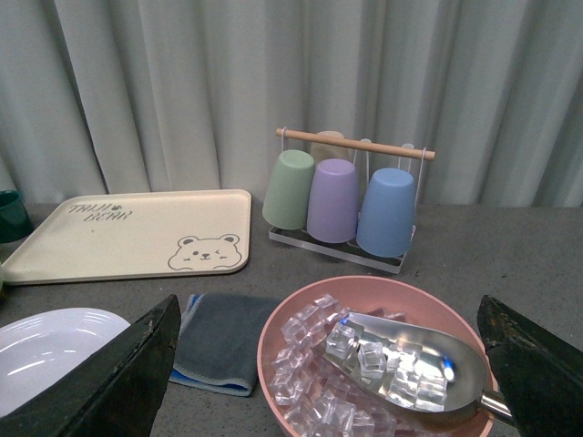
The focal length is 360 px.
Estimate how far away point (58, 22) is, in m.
0.595
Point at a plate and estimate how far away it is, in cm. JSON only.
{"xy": [46, 345], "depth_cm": 42.2}
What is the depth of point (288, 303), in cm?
36.4
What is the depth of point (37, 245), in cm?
62.5
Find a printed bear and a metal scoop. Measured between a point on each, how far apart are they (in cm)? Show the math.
Printed bear: pixel (205, 254), depth ≈ 60.2 cm
Metal scoop: pixel (460, 386), depth ≈ 28.6 cm
Difference across the image ≈ 28.8 cm
Depth difference = 60.2 - 28.6 = 31.6 cm
Total distance = √(difference across the image² + depth difference²) = √(28.8² + 31.6²) = 42.8 cm
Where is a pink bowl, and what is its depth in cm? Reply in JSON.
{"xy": [363, 293], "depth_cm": 39.8}
